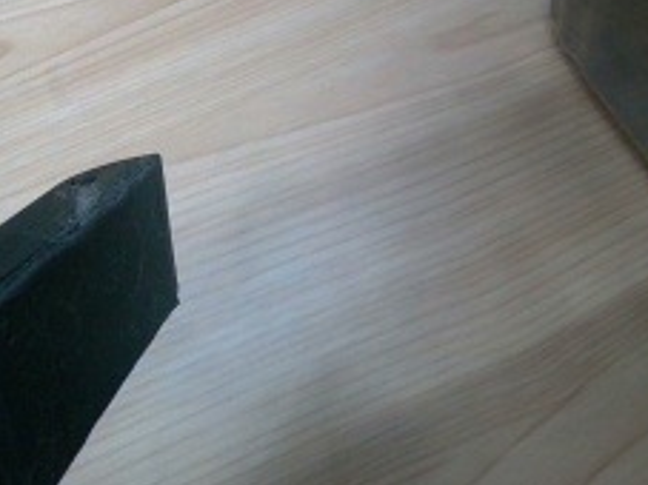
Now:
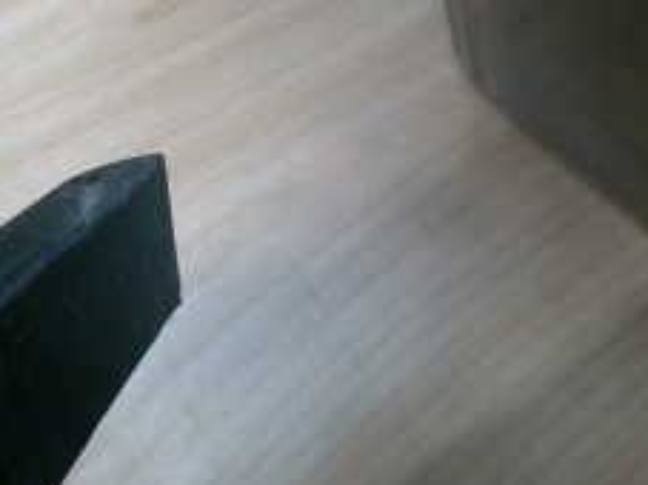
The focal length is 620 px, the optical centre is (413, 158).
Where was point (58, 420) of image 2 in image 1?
on the gripper
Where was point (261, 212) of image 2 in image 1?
[620, 325]
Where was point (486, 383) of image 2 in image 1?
out of view
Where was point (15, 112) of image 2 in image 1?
[292, 138]
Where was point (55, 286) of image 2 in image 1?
on the gripper
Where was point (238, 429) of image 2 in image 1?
out of view
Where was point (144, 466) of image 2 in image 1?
out of view
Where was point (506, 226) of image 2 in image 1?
out of view
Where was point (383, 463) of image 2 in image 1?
out of view
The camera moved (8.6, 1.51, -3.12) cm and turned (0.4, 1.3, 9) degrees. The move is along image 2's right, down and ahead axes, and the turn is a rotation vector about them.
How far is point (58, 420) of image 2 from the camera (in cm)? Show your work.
Match in image 1: it moves with the camera, so can't triangulate
Depth ≈ 6.4 cm
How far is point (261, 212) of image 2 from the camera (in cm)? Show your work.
Match in image 1: (620, 325)
Lens distortion: small
With the camera's turn undone = (620, 325) rotated by (-0.4, -1.3, -9) degrees = (629, 295)
Parallax in x = 629 − 261 = 368 px
Pixels from centre = 629 − 413 = 216 px
Depth = (focal length × move right − pixels from centre × move ahead) / parallax = (620 × 8.6 − 216 × (-3.12)) / 368 = (5332 − (-673.92)) / 368 = 6005.92 / 368 = 16.3 cm
